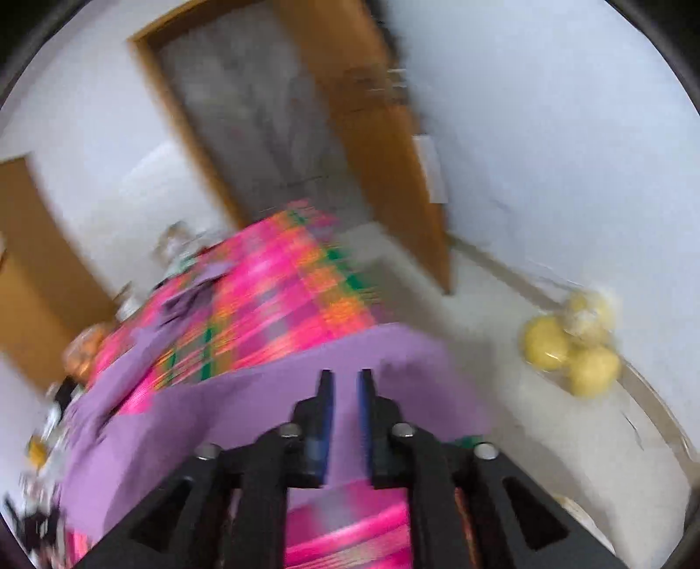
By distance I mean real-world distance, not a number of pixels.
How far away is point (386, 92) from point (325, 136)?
1069 millimetres

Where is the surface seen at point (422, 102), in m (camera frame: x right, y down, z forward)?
(0.291, -0.797, 0.790)

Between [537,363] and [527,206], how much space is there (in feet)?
1.66

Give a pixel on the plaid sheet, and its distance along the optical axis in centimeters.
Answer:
[280,298], 34.2 centimeters

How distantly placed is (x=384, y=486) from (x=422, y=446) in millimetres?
17

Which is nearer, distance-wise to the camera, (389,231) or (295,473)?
(295,473)

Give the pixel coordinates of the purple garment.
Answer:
[245, 407]

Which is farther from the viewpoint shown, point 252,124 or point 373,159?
point 252,124

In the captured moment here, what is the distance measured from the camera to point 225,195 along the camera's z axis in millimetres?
1301

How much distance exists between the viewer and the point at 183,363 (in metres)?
0.33

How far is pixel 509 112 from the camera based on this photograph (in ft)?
1.59

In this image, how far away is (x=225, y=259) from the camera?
1.786 ft

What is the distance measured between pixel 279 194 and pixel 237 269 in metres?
1.39

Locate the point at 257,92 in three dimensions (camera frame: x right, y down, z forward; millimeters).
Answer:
(-566, -1348, 1214)

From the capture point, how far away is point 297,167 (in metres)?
1.60

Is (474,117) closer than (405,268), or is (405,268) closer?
(474,117)

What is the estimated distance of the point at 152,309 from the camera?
567 mm

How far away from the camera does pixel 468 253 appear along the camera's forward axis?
1251 mm

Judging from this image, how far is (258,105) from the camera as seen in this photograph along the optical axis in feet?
4.17
